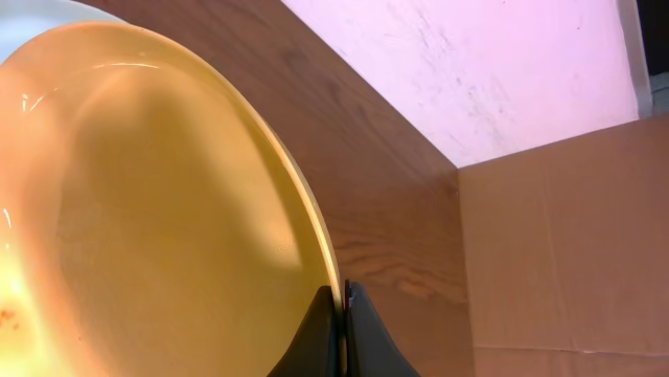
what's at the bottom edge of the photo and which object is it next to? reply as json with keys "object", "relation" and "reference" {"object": "black gripper tips", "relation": "next to", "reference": "rim of the yellow-orange bowl"}
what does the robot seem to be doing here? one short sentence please it seems to be gripping or handling a yellow-orange bowl by its rim.
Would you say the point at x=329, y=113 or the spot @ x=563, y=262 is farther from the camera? the spot @ x=563, y=262
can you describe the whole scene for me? a shiny yellow-orange bowl fills the left side, with a pale curved edge showing behind it at the top left and dark gripper tips by its rim at the bottom. behind it is a brown wood-grain surface. to the right there's a pale pinkish panel and a plain brown surface, with a dark area in the upper right.
